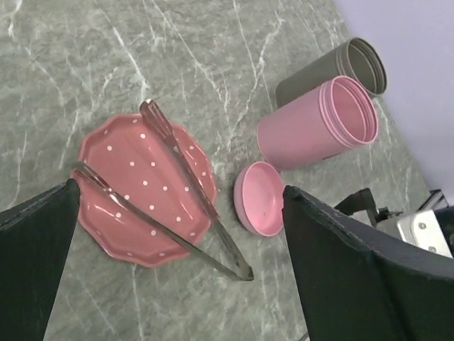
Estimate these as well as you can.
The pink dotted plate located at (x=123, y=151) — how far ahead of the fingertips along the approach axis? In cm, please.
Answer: 20.8 centimetres
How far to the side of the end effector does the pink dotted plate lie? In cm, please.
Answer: left: 8.7 centimetres
